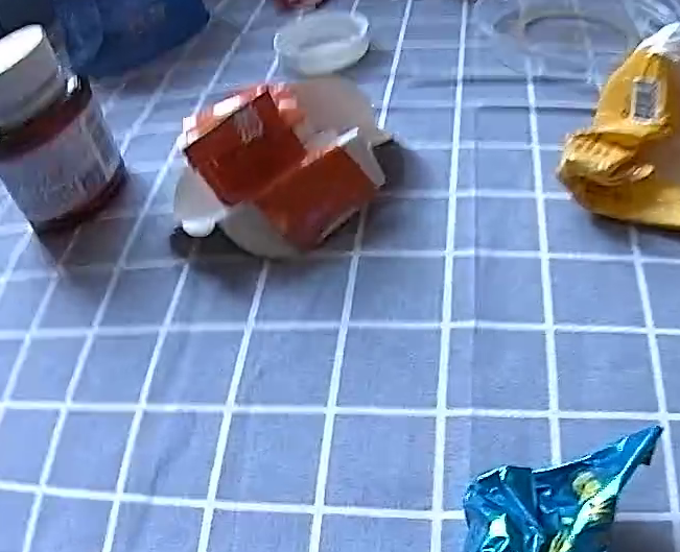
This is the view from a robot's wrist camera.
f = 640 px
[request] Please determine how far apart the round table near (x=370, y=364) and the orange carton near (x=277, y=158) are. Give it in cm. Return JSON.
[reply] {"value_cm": 7.1}
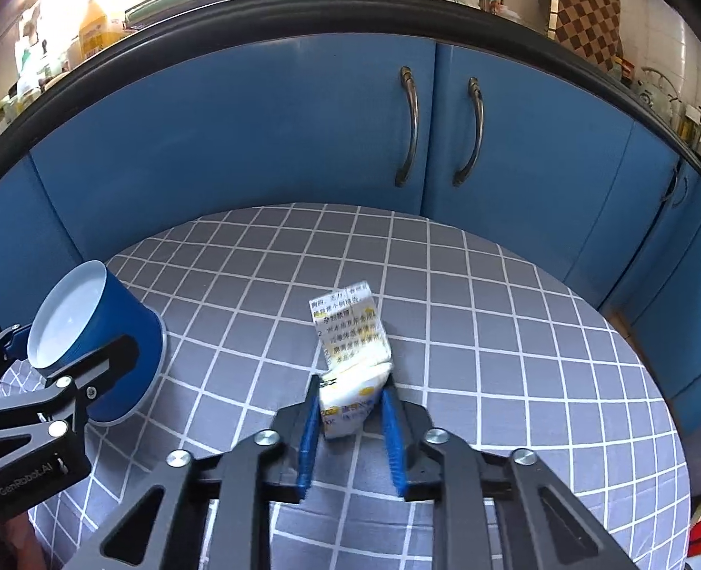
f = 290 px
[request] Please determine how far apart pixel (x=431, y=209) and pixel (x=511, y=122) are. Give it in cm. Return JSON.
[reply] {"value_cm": 13.5}
